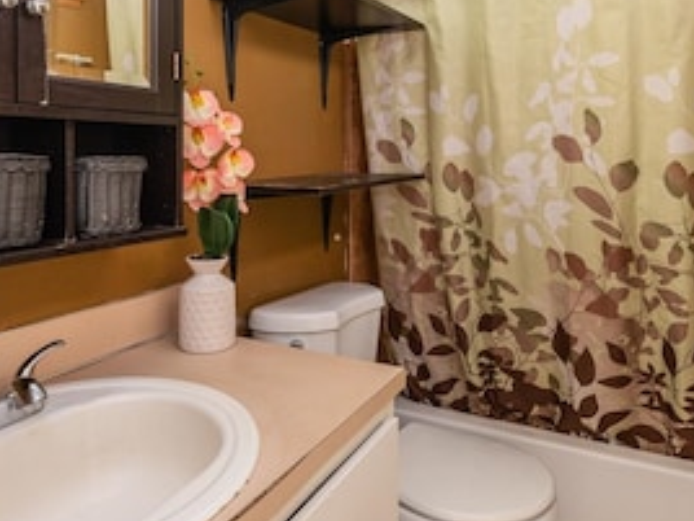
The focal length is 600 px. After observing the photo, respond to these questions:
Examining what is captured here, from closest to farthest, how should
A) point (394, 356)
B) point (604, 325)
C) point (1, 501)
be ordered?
point (1, 501) → point (604, 325) → point (394, 356)

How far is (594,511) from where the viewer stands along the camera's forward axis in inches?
66.1

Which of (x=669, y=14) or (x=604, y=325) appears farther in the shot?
(x=604, y=325)

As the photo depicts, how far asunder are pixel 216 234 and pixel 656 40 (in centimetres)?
116

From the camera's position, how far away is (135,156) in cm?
100

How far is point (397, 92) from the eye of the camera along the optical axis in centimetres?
178

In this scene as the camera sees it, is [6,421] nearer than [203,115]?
Yes

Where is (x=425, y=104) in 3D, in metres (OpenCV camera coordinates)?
(0.24, -0.48, 1.74)

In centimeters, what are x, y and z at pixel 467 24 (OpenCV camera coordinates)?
(35, -69, 163)

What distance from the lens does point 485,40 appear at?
1596 millimetres

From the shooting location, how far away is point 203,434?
3.16 ft

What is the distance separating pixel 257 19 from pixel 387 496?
1152 mm

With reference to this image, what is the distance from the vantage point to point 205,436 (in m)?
0.96

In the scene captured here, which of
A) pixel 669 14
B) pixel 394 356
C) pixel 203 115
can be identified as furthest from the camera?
pixel 394 356

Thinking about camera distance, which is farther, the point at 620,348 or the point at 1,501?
the point at 620,348

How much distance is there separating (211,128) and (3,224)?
17.2 inches

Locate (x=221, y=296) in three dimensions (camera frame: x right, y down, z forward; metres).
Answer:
(-0.25, 0.06, 1.22)

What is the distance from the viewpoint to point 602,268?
158 centimetres

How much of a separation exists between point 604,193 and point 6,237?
1.35 meters

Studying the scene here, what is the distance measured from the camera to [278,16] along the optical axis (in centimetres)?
154

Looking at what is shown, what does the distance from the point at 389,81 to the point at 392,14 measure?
26cm

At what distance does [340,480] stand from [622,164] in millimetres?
1076

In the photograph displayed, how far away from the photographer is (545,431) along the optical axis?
1.77 meters
